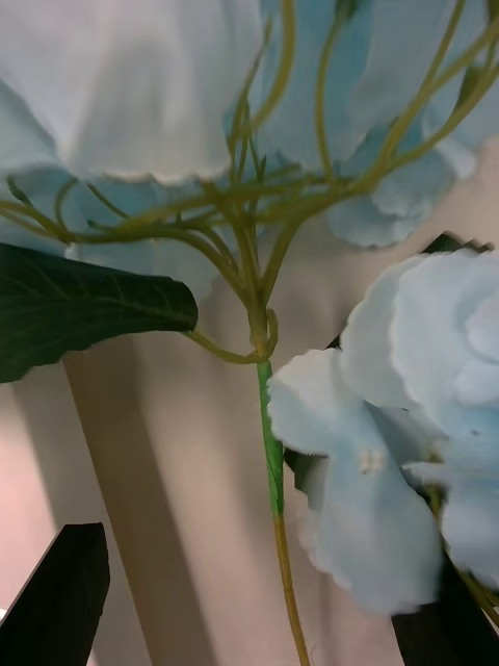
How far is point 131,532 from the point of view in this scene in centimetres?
17.1

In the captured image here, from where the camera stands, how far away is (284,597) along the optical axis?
0.502ft

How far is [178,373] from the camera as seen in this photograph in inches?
6.29

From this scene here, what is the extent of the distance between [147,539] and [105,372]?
72 millimetres

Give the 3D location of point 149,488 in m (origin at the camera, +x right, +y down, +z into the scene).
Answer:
(-0.040, 0.064, 0.167)

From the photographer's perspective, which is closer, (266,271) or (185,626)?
(266,271)

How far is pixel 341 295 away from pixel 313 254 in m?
0.02

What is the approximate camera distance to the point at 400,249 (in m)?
0.13

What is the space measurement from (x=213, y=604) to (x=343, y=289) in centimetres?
13.4

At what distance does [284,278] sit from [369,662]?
0.14 meters

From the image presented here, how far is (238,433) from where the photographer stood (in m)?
0.15

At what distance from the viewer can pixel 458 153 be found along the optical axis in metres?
0.12

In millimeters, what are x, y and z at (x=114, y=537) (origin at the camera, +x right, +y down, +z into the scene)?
(-56, 87, 172)

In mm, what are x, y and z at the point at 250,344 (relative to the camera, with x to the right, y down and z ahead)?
(1, 4, 149)

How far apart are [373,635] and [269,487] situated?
64mm

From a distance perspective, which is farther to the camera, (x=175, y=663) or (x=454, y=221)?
(x=175, y=663)

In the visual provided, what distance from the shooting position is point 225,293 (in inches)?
5.95

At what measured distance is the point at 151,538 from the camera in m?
0.17

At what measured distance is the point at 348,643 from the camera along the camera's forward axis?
147mm

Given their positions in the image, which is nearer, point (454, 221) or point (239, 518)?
point (454, 221)

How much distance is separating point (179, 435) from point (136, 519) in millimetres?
43
